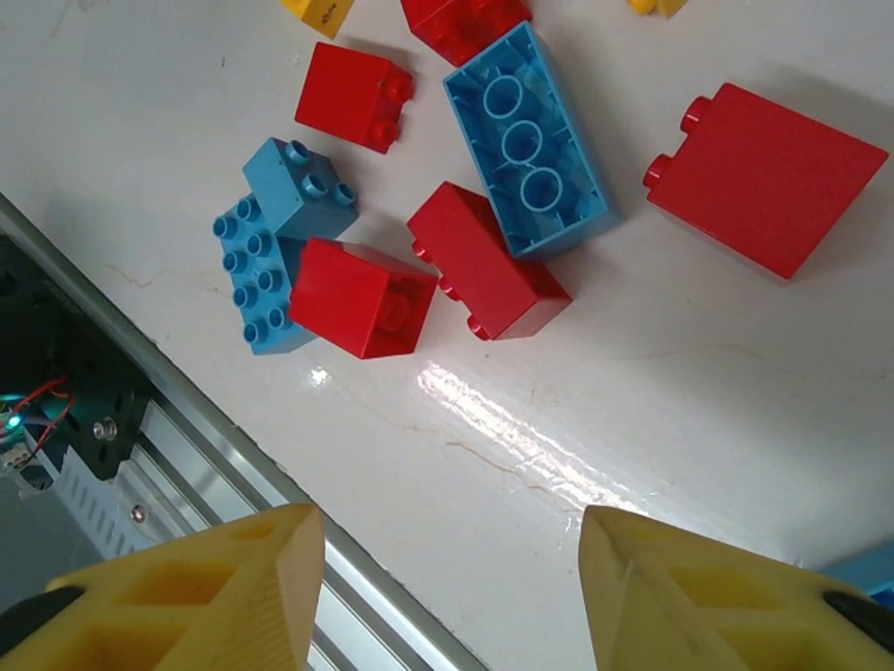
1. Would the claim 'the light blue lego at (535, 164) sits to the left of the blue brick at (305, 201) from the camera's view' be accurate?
no
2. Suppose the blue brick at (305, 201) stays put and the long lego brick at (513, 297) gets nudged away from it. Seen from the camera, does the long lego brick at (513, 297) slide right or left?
right
